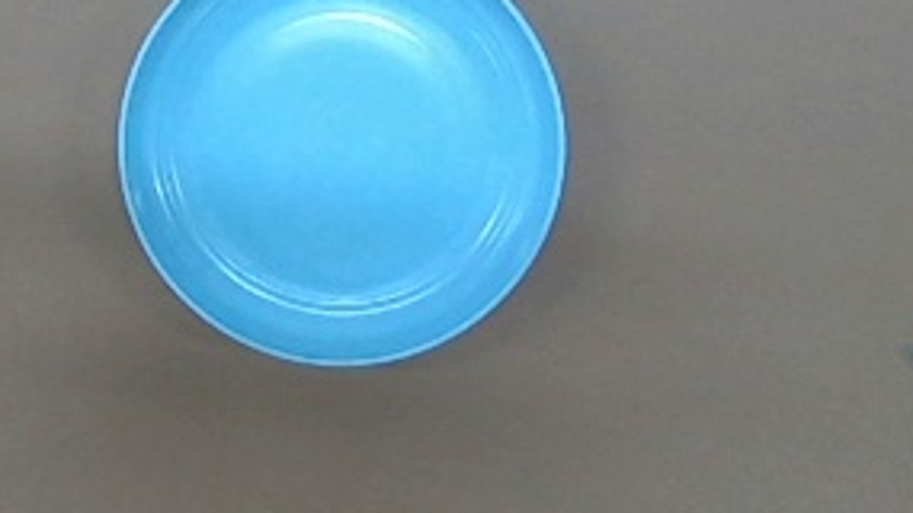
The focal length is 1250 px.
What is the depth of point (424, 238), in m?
0.570
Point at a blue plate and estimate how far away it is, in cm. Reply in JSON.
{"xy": [337, 104], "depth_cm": 56.5}
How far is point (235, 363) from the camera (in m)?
0.592
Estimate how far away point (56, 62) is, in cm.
57.4
